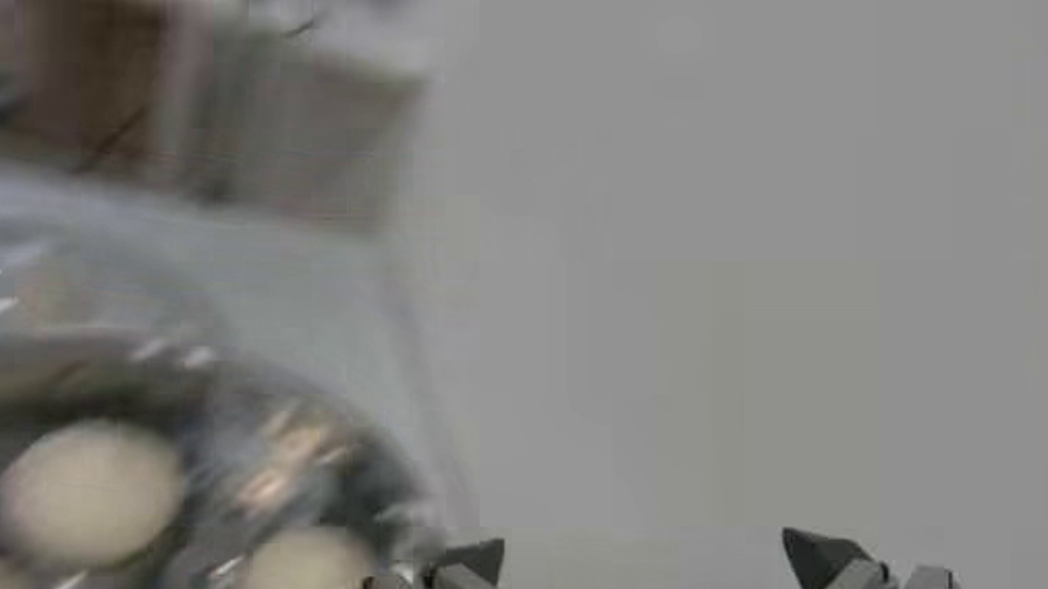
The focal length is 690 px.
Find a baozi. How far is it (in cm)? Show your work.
Position in the image: (90, 496)
Edges: (61, 430), (125, 558)
Size in the image = √((125 − 61)² + (558 − 430)²) = 143 px
Real size ≈ 7.5 cm
Distance = focal length × real size / size in the image = 690 × 7.5 / 143 = 36.2 cm
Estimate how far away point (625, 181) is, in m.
0.538
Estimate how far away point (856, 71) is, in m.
0.393
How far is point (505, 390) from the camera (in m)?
0.650
